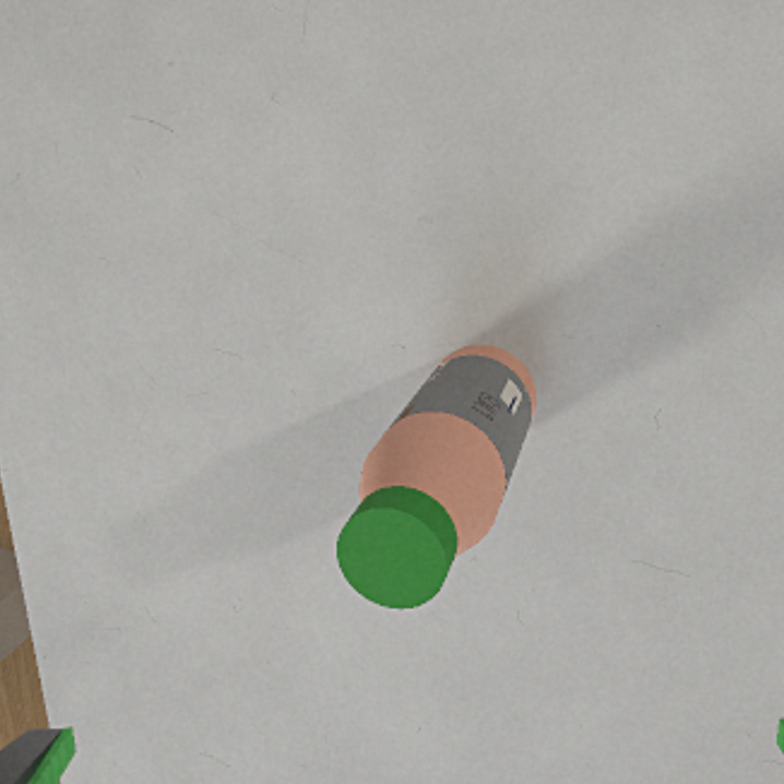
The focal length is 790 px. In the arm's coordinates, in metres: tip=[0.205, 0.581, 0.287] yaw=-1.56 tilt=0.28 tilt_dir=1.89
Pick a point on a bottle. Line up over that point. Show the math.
Bottle: pixel (436, 477)
Spot straight below the gripper: (565, 338)
Error right in the picture ≈ -0.024 m
Error up in the picture ≈ -0.012 m
Picture right, in the arm's axes = (cos(yaw), sin(yaw)) = (cos(-1.56), sin(-1.56)) = (0.011, -1.000)
Picture up, in the arm's axes = (-sin(yaw), cos(yaw)) = (1.000, 0.011)
Move = error right × picture right + error up × picture up = -0.024 × (0.011, -1.000) + (-0.012) × (1.000, 0.011) = (-0.012, 0.024) m
Target = tip + move = (0.205, 0.581) + (-0.012, 0.024) = (0.193, 0.605) m
Distance to move = √((-0.012)² + 0.024²) = 0.027 m
Lined up before the move (within 0.02 m)? 0.027 ≥ 0.02, so no
